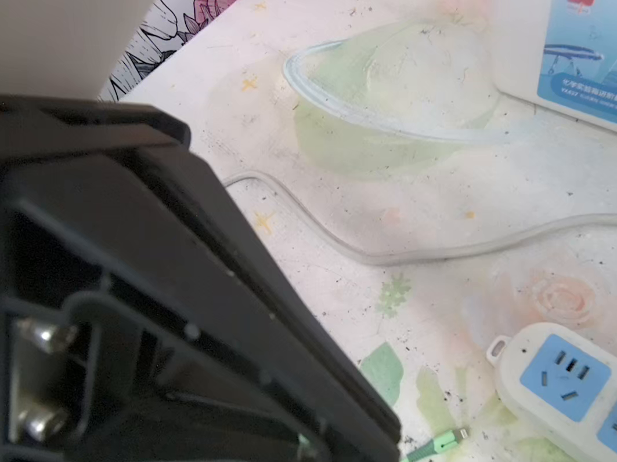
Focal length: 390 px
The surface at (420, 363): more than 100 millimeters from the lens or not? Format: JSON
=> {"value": true}
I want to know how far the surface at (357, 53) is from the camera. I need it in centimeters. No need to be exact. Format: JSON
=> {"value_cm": 44}
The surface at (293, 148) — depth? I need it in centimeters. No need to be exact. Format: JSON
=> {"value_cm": 40}
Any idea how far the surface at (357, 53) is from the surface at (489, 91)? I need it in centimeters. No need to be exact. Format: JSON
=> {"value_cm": 15}
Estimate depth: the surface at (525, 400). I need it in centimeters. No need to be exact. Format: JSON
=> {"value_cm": 20}
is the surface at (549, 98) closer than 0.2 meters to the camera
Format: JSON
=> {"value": false}
